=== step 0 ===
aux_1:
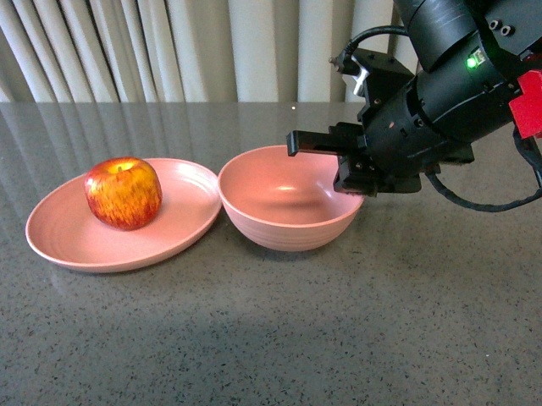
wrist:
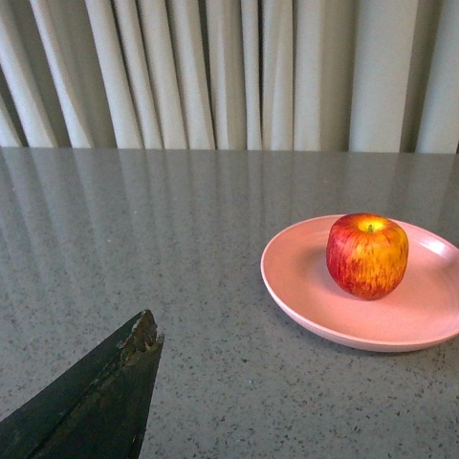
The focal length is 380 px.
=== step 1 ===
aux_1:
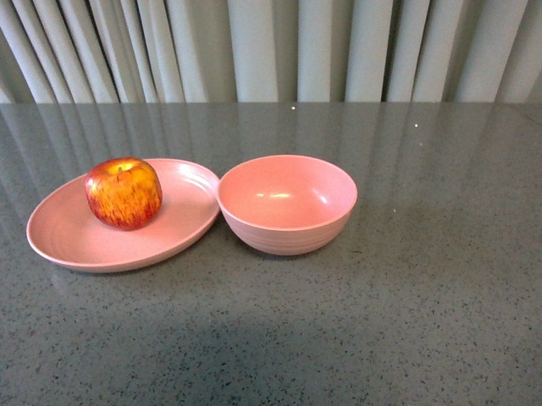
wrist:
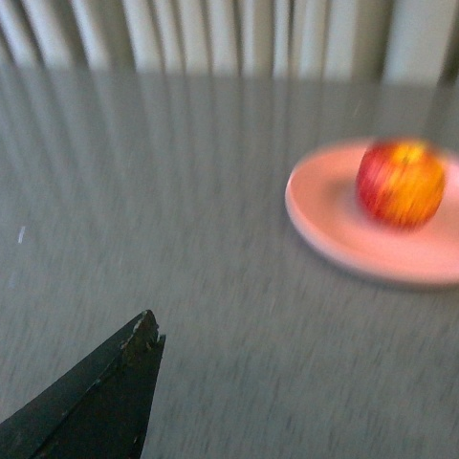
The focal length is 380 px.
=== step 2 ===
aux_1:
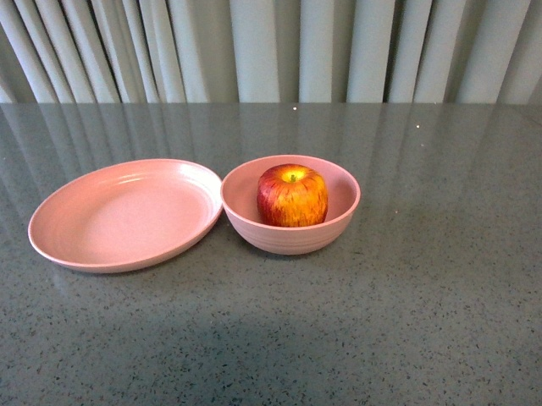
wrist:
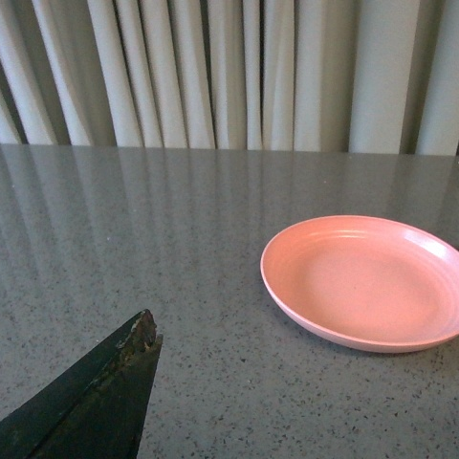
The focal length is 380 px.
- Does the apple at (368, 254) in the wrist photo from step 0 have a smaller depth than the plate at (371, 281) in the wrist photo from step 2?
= yes
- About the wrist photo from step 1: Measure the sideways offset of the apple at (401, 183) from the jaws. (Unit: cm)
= 8.6 to the right
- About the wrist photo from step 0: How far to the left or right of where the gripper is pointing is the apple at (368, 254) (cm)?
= 6.6 to the right
